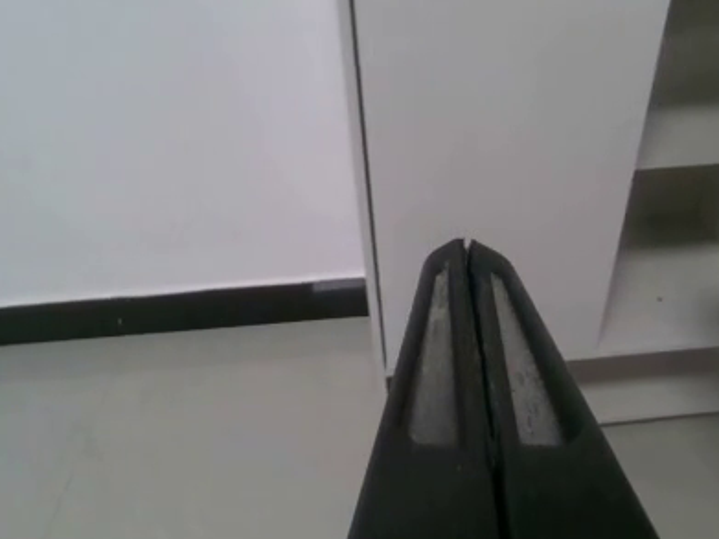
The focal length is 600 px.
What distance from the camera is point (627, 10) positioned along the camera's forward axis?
40.5cm

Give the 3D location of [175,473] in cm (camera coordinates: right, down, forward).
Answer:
(-20.6, 23.1, 68.0)

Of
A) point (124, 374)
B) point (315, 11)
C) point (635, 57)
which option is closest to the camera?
point (635, 57)

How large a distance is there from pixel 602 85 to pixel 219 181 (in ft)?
1.50

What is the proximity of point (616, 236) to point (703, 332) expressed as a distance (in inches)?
7.79

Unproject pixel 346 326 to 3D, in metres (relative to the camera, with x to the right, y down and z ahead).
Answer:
(-0.018, 0.079, 0.814)

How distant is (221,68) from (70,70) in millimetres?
156

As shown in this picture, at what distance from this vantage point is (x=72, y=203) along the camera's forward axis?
74.3 centimetres

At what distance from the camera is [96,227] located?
2.499 feet

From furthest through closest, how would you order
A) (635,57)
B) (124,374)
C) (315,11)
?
(124,374), (315,11), (635,57)

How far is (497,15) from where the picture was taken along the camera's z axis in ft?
1.33

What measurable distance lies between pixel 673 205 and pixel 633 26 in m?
0.42

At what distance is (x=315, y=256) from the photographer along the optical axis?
79.1cm

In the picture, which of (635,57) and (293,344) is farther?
(293,344)

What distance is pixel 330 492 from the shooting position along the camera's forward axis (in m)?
0.65

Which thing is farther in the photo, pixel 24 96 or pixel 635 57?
pixel 24 96

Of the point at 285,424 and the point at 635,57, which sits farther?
the point at 285,424

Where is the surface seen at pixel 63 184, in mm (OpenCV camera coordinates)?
(-345, -98, 730)

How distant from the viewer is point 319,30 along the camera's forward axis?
2.098ft

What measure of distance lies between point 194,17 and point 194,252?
0.932 ft

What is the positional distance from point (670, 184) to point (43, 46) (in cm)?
74.6

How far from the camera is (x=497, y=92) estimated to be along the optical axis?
1.432 ft

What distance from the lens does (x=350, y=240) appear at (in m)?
0.78
